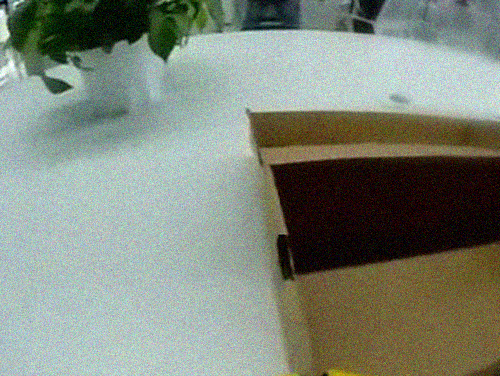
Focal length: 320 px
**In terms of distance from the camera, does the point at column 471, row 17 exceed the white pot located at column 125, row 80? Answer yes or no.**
yes

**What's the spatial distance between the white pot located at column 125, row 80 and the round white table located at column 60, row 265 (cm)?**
32.0 cm

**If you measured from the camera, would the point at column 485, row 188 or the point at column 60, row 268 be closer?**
the point at column 485, row 188

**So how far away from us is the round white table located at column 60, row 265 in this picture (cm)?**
26.7 cm

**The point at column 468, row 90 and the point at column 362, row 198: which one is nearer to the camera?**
the point at column 362, row 198

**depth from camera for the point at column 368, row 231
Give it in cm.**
24.1 cm

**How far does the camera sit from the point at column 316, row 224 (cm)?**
23.4 cm

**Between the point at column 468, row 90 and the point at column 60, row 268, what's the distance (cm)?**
80.9 cm

